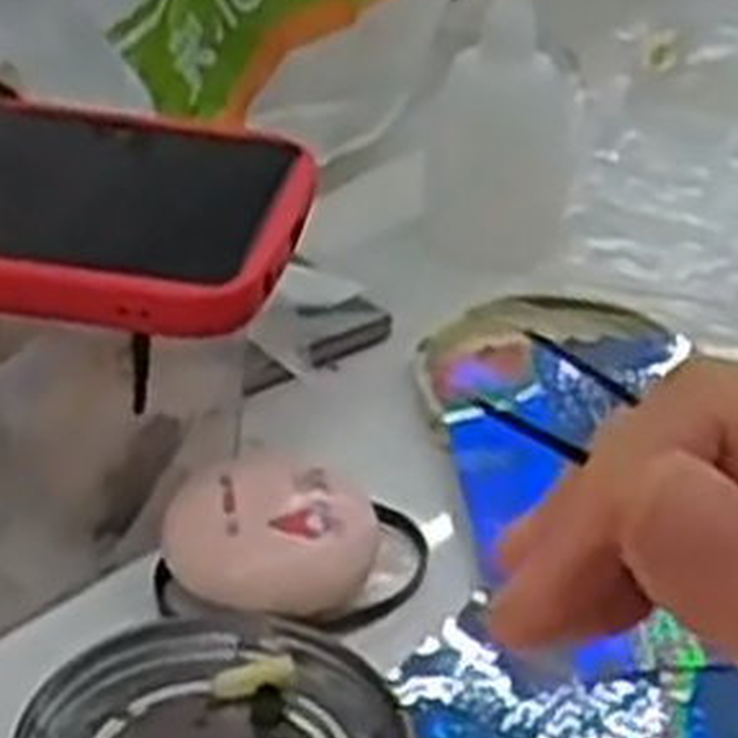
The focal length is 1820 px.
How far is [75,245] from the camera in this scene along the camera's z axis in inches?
22.01

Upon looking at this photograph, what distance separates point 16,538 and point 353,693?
8.5 centimetres

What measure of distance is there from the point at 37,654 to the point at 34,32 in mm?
200

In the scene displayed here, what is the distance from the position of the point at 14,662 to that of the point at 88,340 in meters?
0.072

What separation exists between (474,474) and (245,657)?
8.8 cm

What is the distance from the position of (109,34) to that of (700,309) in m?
0.192

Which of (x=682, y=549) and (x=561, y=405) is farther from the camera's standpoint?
(x=561, y=405)

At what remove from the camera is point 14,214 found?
55.3cm

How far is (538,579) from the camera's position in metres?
0.285

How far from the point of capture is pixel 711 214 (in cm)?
60.8

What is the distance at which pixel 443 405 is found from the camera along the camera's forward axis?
487 millimetres

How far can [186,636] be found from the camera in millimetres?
410

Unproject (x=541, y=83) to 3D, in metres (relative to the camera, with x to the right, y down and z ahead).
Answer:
(0.052, -0.086, 0.544)

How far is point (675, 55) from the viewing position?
66.9 cm

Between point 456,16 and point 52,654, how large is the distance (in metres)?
0.255

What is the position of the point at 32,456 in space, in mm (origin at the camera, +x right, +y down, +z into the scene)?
(-75, 19, 409)

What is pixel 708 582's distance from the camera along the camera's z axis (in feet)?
0.820

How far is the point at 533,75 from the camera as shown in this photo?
53.8 cm

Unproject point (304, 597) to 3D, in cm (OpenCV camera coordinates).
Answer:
(-1.4, 5.1, 41.3)
